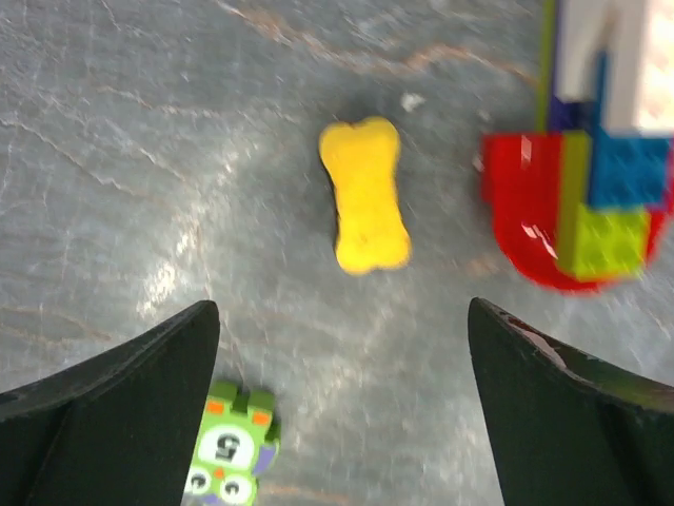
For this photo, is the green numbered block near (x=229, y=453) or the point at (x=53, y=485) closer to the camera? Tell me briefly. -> The point at (x=53, y=485), by the look of it.
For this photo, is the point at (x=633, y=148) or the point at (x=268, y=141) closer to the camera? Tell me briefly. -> The point at (x=633, y=148), by the look of it.
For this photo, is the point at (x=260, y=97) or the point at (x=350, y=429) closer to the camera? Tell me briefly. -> The point at (x=260, y=97), by the look of it.
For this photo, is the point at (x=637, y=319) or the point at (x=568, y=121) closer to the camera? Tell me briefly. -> The point at (x=568, y=121), by the look of it.
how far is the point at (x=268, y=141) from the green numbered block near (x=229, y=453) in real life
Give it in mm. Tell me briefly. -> Roughly 167 millimeters in a straight line.
